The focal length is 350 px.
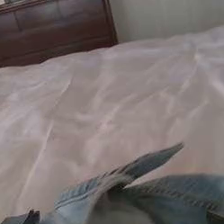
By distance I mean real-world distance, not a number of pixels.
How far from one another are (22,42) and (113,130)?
8.265 feet

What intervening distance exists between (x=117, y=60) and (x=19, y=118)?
499mm

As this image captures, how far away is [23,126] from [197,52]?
636mm

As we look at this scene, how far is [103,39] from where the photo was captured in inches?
116.51

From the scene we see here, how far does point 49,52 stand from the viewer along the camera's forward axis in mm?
2988

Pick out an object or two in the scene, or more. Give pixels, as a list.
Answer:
- collar [130,176]

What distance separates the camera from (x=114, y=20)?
3.406m

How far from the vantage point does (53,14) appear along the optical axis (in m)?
2.895

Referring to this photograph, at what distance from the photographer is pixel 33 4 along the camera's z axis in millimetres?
2870

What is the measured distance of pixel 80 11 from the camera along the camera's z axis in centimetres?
289.1

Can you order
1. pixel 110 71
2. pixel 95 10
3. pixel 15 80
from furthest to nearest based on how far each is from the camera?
pixel 95 10 > pixel 15 80 > pixel 110 71

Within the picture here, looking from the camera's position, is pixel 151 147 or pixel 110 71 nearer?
pixel 151 147

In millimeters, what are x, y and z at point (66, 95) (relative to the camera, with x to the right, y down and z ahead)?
(-119, -43, 914)

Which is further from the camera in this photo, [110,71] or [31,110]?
[110,71]

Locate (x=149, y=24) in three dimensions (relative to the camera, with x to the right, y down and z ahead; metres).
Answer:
(0.359, -0.827, 3.425)

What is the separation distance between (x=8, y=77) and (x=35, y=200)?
913 mm

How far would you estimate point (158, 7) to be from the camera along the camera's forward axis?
337.1 cm

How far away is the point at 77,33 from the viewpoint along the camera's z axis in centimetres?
294.1
